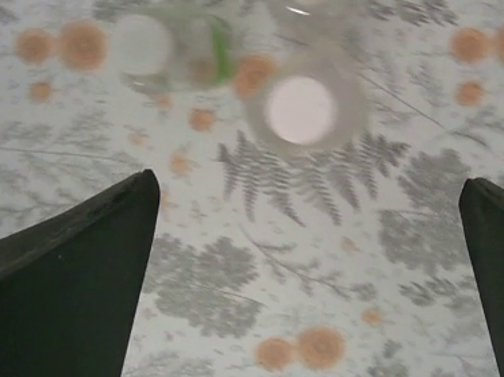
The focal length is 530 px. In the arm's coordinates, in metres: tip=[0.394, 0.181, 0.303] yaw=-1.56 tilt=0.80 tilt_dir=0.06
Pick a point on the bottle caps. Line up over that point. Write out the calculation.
Bottle caps: pixel (301, 110)
Where the gripper would land: (319, 150)
Offset right in the image: about -0.007 m
Offset up in the image: about 0.017 m
Image right, in the arm's axes = (cos(yaw), sin(yaw)) = (cos(-1.56), sin(-1.56)) = (0.011, -1.000)
Image up, in the arm's axes = (-sin(yaw), cos(yaw)) = (1.000, 0.011)
Move = offset right * image right + offset up * image up = -0.007 * (0.011, -1.000) + 0.017 * (1.000, 0.011) = (0.017, 0.007) m
Target = tip + move = (0.394, 0.181) + (0.017, 0.007) = (0.411, 0.188) m
Length of the move = sqrt(0.017^2 + 0.007^2) = 0.018 m
Lined up before the move (within 0.02 m)? 0.018 < 0.02, so yes
